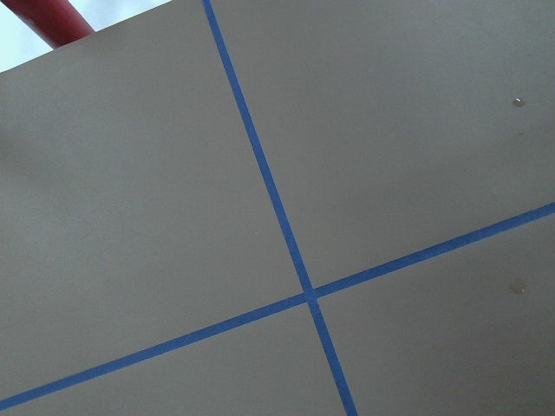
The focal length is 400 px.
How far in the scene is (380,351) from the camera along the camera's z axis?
0.384 metres

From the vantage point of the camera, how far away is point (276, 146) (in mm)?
443

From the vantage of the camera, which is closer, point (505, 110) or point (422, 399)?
point (422, 399)

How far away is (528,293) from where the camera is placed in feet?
1.233

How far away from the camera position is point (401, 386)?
37.5cm

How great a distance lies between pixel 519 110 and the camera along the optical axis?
414mm

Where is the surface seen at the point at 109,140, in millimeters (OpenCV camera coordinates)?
(-198, -82, 475)

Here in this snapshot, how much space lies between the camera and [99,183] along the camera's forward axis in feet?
1.522

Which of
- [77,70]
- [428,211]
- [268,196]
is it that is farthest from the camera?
[77,70]

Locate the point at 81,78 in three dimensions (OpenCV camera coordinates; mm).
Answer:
(-244, -164, 500)

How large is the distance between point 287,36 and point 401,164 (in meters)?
0.201

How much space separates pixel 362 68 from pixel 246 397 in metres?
0.367

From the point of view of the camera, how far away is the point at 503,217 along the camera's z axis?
394 millimetres

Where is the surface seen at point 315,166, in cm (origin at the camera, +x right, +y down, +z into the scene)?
(4.0, -4.7, 43.2)

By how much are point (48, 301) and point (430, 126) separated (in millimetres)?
452

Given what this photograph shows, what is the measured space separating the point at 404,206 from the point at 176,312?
0.847 feet

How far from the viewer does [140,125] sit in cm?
47.3

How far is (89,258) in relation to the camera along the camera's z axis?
44.5cm

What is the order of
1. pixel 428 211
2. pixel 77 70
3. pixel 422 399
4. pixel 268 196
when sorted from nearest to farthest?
pixel 422 399 → pixel 428 211 → pixel 268 196 → pixel 77 70

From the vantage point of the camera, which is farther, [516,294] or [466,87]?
[466,87]

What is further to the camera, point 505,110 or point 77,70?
point 77,70

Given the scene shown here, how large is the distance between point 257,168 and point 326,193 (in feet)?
0.265

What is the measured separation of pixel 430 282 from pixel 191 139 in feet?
0.976
